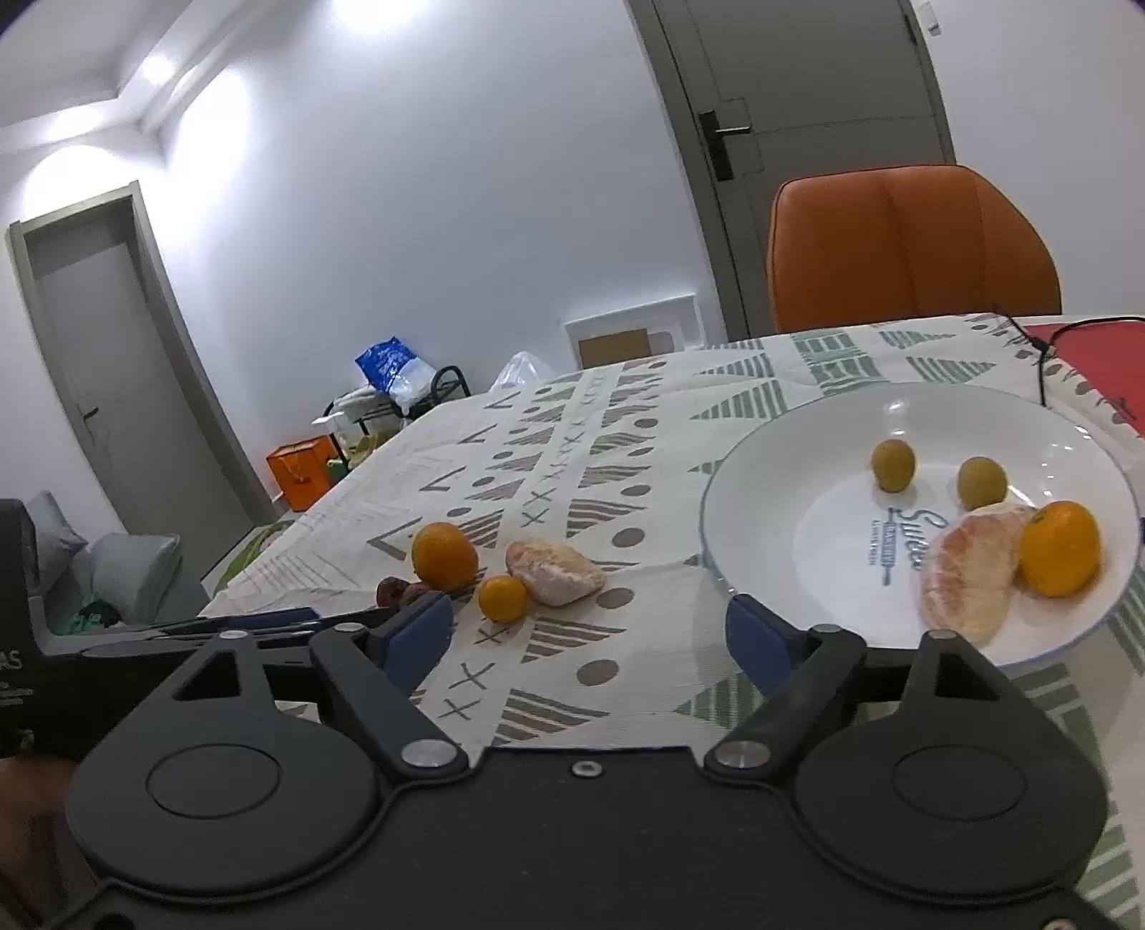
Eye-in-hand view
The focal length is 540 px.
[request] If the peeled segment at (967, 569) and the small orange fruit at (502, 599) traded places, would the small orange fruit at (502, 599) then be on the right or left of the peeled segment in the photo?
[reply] Right.
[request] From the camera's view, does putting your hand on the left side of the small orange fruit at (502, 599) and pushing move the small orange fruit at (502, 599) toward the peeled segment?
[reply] Yes.
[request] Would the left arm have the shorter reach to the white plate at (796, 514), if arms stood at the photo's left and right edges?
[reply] No.
